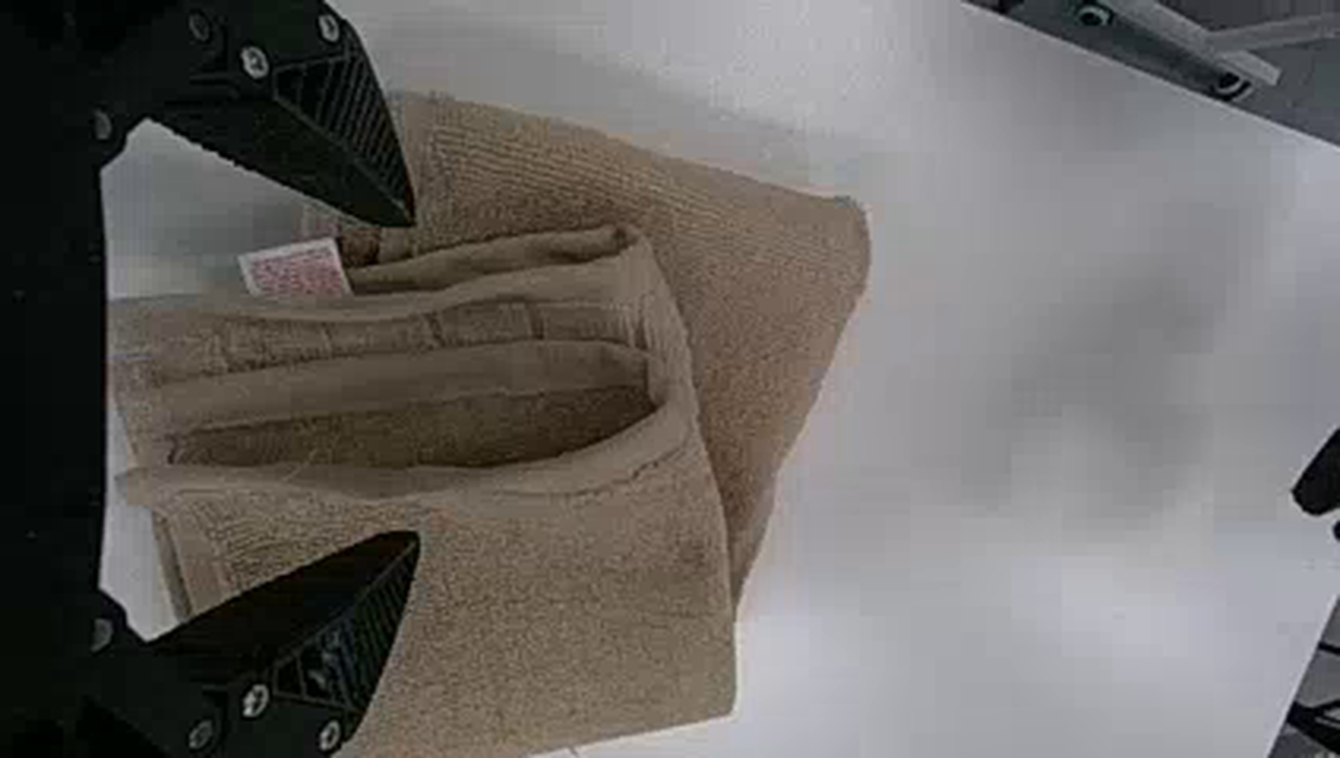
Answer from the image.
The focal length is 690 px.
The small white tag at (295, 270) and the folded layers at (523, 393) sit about 7.4 centimetres from each other.
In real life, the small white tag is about 2.7 centimetres long.
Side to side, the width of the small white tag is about 1.4 centimetres.
